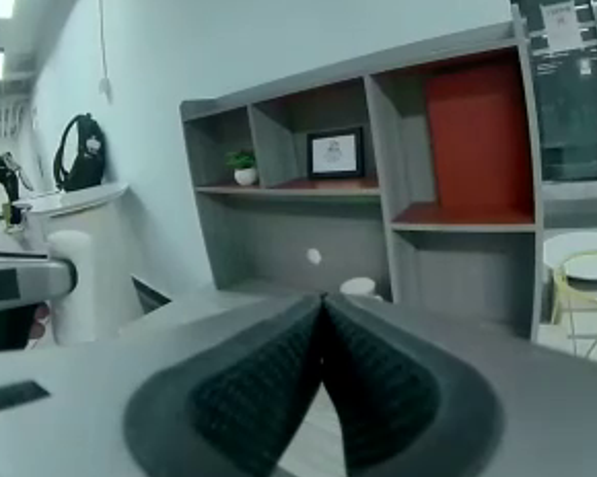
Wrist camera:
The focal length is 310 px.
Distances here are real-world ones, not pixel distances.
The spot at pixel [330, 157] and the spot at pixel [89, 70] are 202.5 cm apart.
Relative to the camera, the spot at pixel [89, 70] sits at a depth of 172.2 cm.
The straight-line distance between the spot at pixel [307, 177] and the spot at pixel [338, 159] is 10.9 cm.
